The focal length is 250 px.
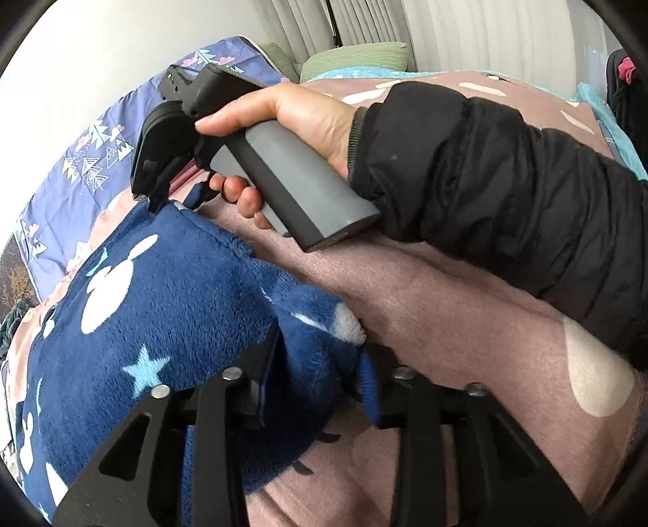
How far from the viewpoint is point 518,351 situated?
86mm

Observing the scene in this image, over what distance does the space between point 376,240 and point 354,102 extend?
245mm

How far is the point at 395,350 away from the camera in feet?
0.342

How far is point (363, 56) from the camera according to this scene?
696 mm

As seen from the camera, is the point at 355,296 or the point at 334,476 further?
the point at 355,296

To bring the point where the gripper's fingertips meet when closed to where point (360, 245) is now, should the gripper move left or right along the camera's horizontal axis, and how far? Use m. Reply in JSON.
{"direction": "right", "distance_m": 0.022}

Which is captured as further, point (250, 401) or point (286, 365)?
point (286, 365)

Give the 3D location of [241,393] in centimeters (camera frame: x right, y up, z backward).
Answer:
(-2.5, -4.1, -6.9)

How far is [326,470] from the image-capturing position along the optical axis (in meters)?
0.082

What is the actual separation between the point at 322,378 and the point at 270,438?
33mm

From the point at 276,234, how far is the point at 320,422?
119mm

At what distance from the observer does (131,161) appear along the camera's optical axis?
72.0 cm

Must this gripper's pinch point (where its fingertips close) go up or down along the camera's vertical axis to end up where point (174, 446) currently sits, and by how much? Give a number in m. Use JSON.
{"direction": "down", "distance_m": 0.018}

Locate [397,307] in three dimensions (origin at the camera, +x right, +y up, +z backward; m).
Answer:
(0.037, -0.021, -0.115)

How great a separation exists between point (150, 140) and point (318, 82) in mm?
739

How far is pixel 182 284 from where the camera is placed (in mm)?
116

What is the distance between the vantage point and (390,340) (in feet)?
0.353

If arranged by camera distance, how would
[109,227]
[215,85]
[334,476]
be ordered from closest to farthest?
[334,476] < [215,85] < [109,227]

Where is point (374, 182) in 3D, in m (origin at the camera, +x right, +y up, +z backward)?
(0.025, 0.038, -0.111)

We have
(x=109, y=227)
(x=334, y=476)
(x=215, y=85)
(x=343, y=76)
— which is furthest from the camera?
(x=343, y=76)

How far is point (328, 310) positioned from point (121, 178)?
1.064 metres

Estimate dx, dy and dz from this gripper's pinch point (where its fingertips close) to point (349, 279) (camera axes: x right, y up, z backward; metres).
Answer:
(0.015, 0.027, -0.001)

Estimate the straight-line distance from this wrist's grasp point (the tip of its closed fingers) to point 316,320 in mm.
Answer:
37

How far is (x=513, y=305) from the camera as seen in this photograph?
0.326ft

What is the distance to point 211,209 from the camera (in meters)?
0.217

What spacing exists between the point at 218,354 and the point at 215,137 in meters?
0.129

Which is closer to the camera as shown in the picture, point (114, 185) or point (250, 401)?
point (250, 401)
